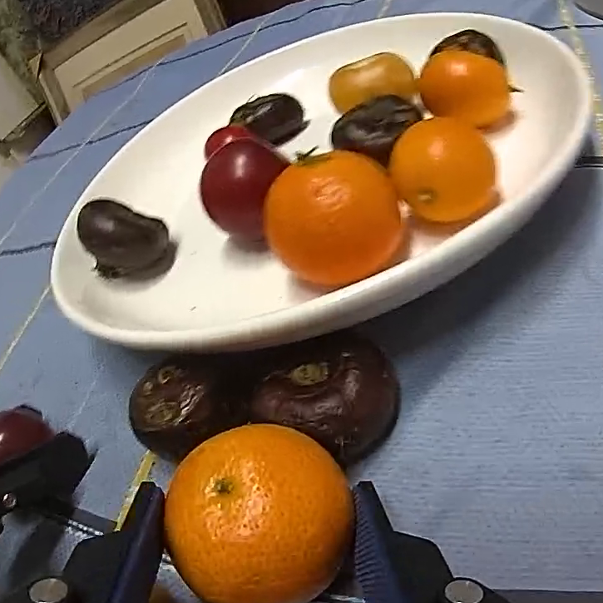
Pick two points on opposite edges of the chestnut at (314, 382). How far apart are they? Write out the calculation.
True size ≈ 4.1 cm
Edges: (270, 361), (394, 420)
Size in the image = sqrt((394 - 270)^2 + (420 - 361)^2) = 137 px
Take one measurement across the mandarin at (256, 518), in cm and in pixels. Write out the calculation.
True size ≈ 4.2 cm
Edges: (164, 518), (352, 518)
Size in the image = 352 - 164 = 188 px
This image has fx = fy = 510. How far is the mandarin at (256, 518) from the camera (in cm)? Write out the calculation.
Distance = focal length * true size / size in the image = 510 * 4.2 / 188 = 11.4 cm
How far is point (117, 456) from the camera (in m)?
0.189
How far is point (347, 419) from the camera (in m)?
0.133
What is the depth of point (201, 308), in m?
0.199
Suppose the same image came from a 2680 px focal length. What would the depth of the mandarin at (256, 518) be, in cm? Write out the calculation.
Distance = focal length * true size / size in the image = 2680 * 4.2 / 188 = 59.9 cm
